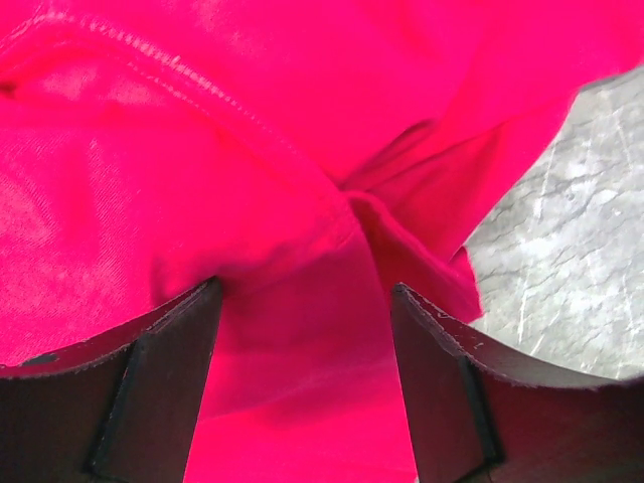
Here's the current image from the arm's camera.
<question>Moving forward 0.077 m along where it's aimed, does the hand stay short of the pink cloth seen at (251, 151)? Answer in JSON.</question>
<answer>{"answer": false}</answer>
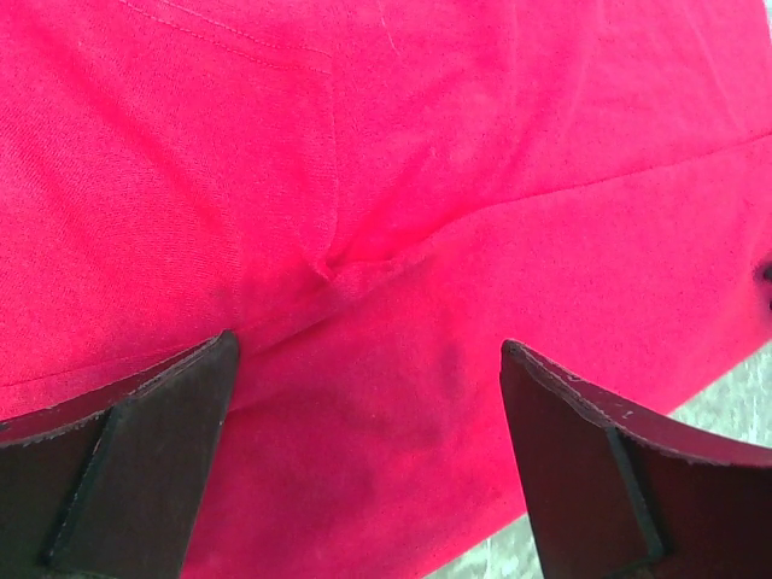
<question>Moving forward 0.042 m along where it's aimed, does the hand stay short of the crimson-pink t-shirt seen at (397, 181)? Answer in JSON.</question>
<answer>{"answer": true}</answer>
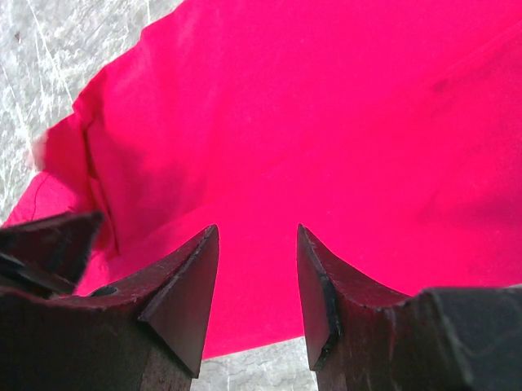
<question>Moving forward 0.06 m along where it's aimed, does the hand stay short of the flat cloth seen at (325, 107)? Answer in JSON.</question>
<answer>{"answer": true}</answer>
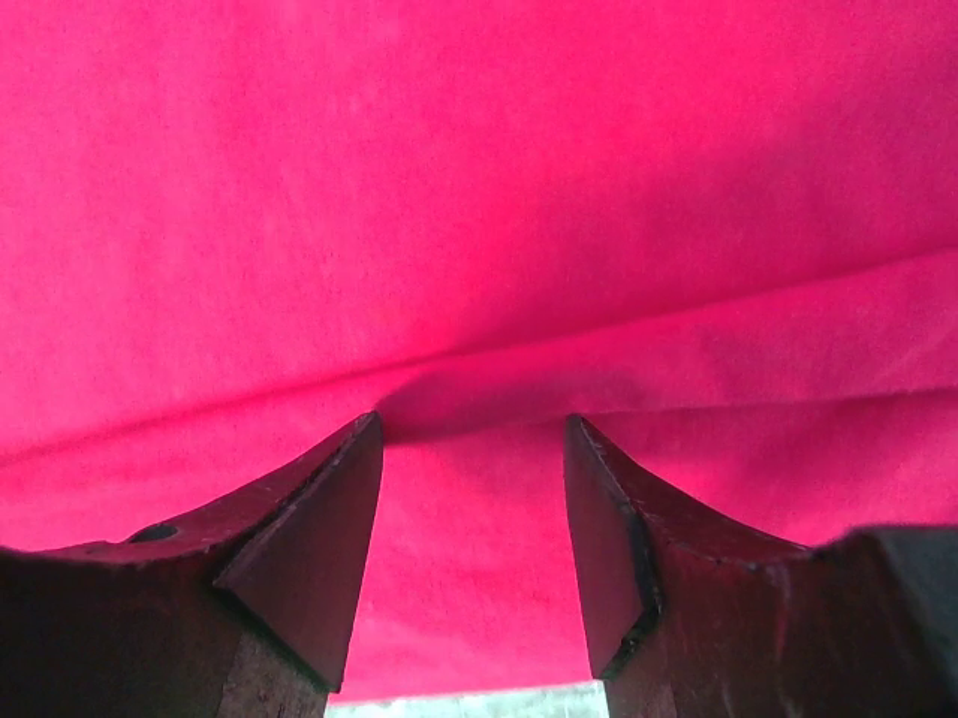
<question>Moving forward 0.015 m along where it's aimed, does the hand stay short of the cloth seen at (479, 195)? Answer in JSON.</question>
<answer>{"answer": true}</answer>
